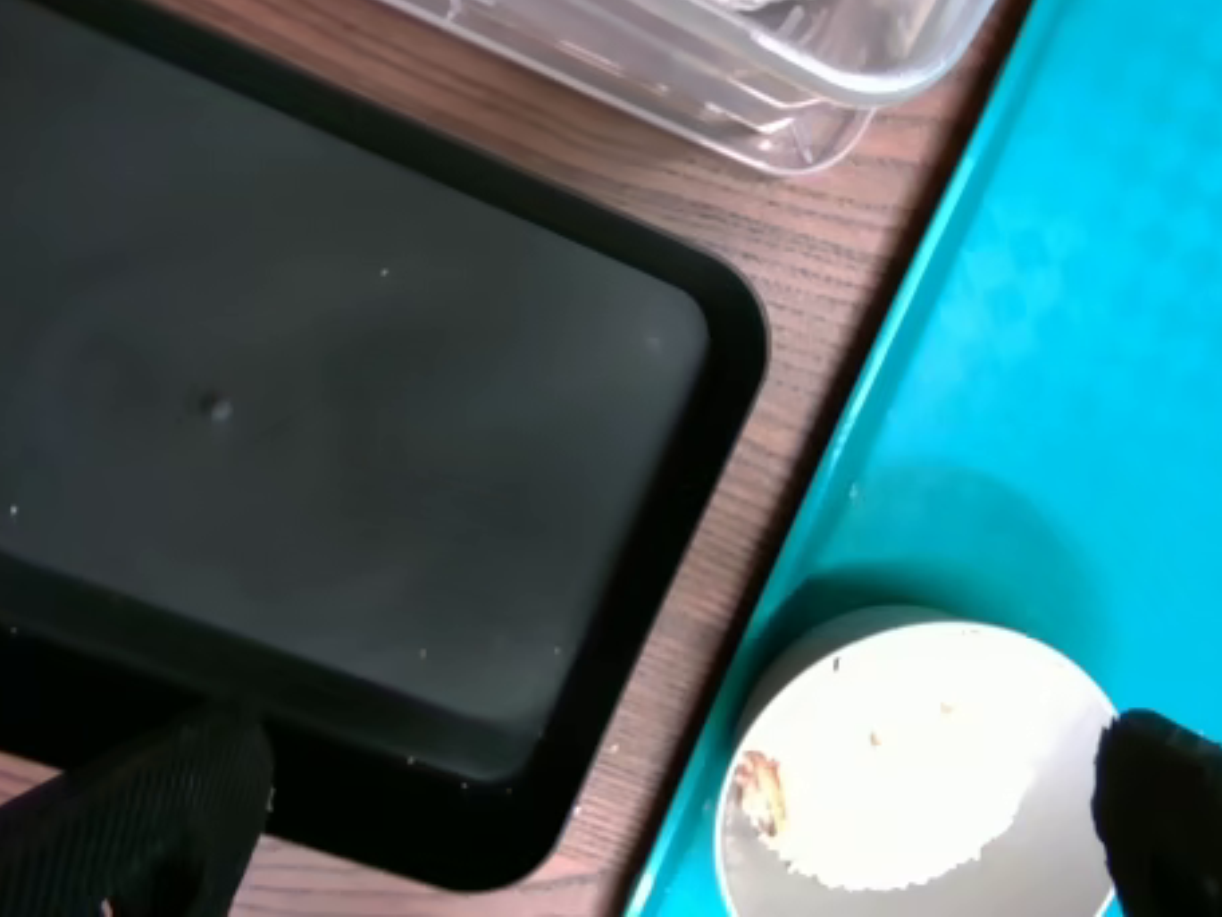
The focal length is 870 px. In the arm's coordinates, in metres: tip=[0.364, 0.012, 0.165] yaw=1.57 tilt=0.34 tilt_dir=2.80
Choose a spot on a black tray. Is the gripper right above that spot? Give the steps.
Black tray: at (231, 408)
Going straight down, the gripper lands at: (617, 473)
Error right in the image ≈ -0.110 m
Error up in the image ≈ 0.020 m
Image right, in the arm's axes = (cos(yaw), sin(yaw)) = (cos(1.57), sin(1.57)) = (0.001, 1.000)
Image up, in the arm's axes = (-sin(yaw), cos(yaw)) = (-1.000, 0.001)
Move = error right × image right + error up × image up = -0.110 × (0.001, 1.000) + 0.020 × (-1.000, 0.001) = (-0.020, -0.110) m
Goal = tip + move = (0.364, 0.012) + (-0.020, -0.110) = (0.344, -0.098) m
Length of the move = √((-0.020)² + (-0.110)²) = 0.112 m
Lined up (within 0.02 m)? 0.112 ≥ 0.02, so no
